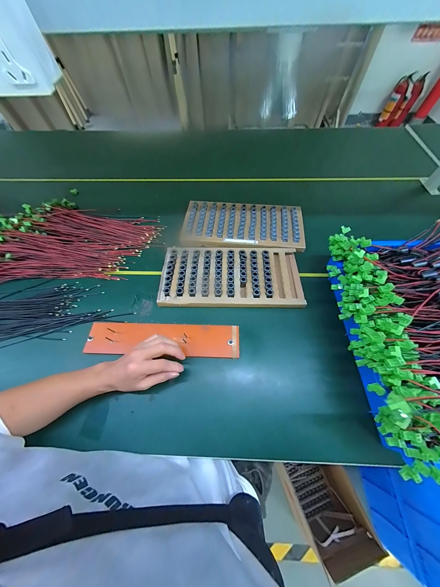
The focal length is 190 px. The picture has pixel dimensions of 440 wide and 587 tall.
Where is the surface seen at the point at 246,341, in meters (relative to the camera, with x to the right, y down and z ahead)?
(0.066, 0.118, 0.474)

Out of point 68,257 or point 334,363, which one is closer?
point 334,363

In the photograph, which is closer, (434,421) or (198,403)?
(434,421)

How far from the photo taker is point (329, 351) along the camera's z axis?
42.6 centimetres

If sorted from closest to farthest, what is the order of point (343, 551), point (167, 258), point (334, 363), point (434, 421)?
point (434, 421) → point (334, 363) → point (167, 258) → point (343, 551)

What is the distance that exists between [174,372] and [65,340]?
0.310 m

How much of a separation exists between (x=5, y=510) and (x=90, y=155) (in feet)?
4.389

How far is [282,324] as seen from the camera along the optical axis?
0.467 m

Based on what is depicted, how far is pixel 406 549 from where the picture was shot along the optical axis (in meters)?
0.676

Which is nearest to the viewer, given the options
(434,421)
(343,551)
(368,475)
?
(434,421)

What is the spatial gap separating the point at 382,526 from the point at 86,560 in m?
1.224

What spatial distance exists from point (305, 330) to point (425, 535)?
2.782 ft

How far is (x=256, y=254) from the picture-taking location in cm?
52.4

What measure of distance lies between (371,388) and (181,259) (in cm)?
47.6

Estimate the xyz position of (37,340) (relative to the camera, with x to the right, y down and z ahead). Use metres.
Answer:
(-0.439, 0.112, 0.460)

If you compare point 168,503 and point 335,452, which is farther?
point 335,452

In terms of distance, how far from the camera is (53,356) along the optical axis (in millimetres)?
497

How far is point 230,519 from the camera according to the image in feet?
0.907

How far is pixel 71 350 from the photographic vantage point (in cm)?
48.6

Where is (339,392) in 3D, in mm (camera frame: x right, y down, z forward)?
(243, 200, 389)

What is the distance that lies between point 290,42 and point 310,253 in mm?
403

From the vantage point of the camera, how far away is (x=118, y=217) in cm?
64.4

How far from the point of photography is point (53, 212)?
1.949 feet
